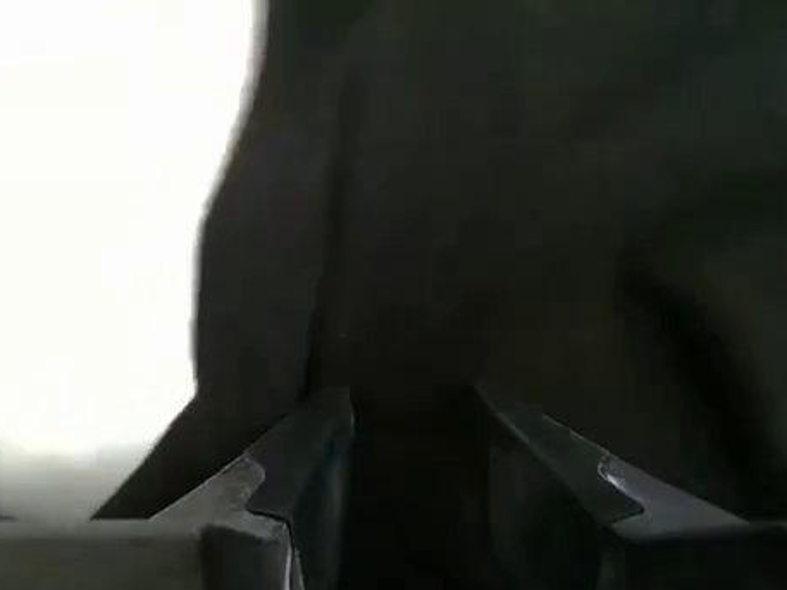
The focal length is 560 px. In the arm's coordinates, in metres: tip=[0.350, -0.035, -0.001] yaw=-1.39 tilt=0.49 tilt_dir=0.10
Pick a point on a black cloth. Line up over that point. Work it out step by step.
Black cloth: at (412, 372)
Going straight down, the gripper lands at: (403, 410)
Offset right in the image ≈ 0.002 m
Offset up in the image ≈ 0.008 m
Image right, in the arm's axes = (cos(yaw), sin(yaw)) = (cos(-1.39), sin(-1.39)) = (0.180, -0.984)
Image up, in the arm's axes = (-sin(yaw), cos(yaw)) = (0.984, 0.180)
Move = offset right · image right + offset up · image up = 0.002 · (0.180, -0.984) + 0.008 · (0.984, 0.180) = (0.008, -0.001) m
Target = tip + move = (0.350, -0.035) + (0.008, -0.001) = (0.358, -0.036) m
Length of the move = √(0.008² + (-0.001)²) = 0.008 m
Lined up before the move (within 0.02 m)? 0.008 < 0.02, so yes
